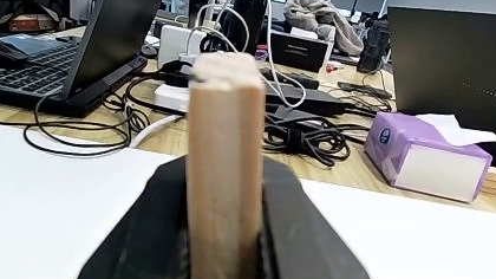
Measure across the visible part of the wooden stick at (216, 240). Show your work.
Real size ≈ 1.2 cm
Edge pixels: (189, 240), (257, 241)
Size in the image = √((257 − 189)² + (241 − 240)²) = 68 px
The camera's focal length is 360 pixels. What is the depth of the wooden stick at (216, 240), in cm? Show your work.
Depth = focal length × real size / size in the image = 360 × 1.2 / 68 = 6.4 cm
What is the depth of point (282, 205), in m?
0.07
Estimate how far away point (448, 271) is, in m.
0.28
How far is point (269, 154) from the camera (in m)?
0.46
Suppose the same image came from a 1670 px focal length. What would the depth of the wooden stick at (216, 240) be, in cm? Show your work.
Depth = focal length × real size / size in the image = 1670 × 1.2 / 68 = 29.5 cm
